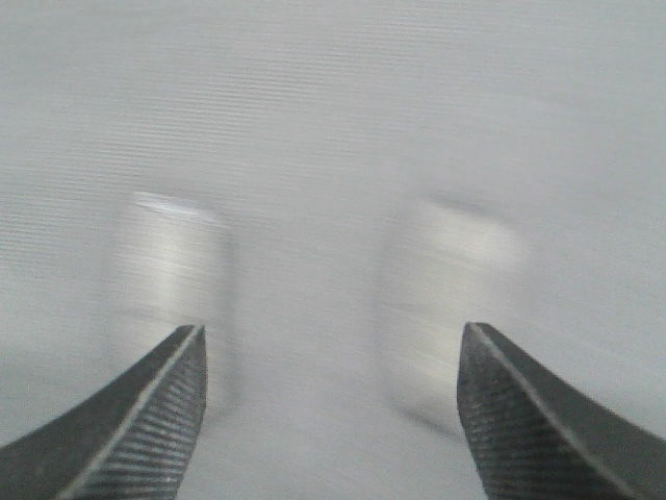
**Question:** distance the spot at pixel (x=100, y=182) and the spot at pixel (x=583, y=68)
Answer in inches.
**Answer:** 10.2 inches

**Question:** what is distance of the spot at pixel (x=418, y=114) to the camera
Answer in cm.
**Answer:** 26.9 centimeters

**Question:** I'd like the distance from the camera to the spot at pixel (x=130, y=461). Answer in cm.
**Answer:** 7.7 centimeters

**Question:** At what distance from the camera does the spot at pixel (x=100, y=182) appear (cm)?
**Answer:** 27.6 centimeters

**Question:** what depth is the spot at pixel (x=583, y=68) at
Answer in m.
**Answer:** 0.266 meters

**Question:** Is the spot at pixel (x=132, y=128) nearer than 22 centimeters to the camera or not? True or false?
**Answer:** False

